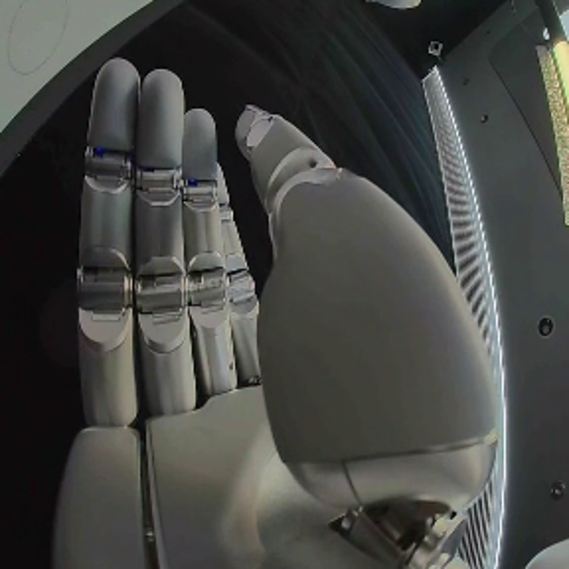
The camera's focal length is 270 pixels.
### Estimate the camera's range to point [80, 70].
Roughly 20.0 cm.

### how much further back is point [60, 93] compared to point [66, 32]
Roughly 5.1 cm farther from the camera.

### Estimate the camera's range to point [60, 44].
14.0 cm.

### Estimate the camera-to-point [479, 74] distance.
Its depth is about 201.3 cm.

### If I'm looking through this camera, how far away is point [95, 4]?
The camera is 15.0 cm from point [95, 4].

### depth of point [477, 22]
It's roughly 201.9 cm from the lens.

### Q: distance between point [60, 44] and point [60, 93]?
My estimate is 6.5 cm.

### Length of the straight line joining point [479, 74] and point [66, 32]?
They're about 335.5 cm apart.

